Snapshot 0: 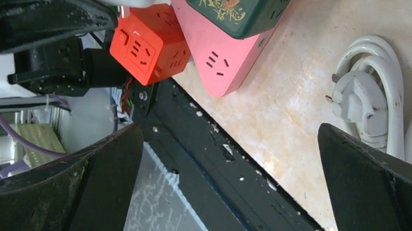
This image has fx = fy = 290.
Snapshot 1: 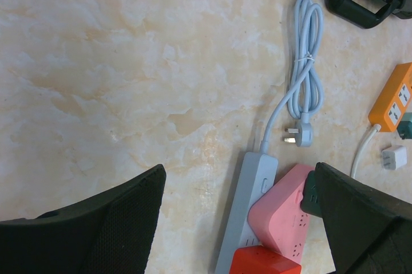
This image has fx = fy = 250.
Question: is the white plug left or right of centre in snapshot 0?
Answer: Right

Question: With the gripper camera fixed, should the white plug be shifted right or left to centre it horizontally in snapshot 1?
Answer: Left

